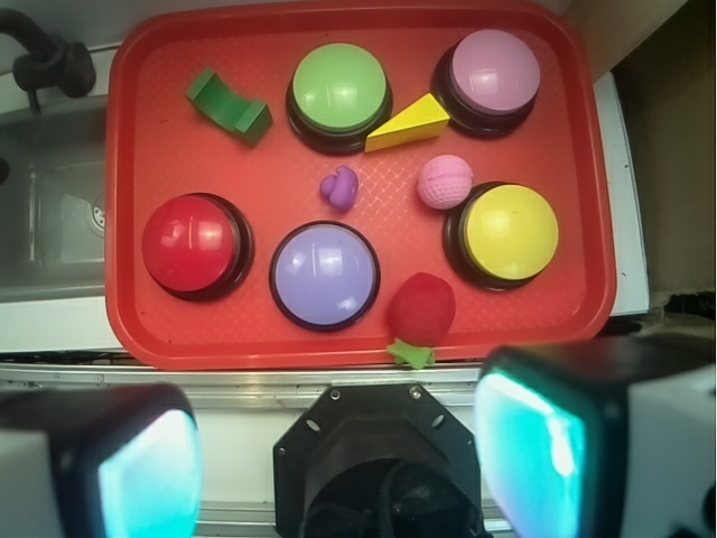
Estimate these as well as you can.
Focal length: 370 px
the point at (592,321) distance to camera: 28.7 cm
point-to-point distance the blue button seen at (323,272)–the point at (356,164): 10.0 cm
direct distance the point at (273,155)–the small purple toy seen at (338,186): 6.8 cm
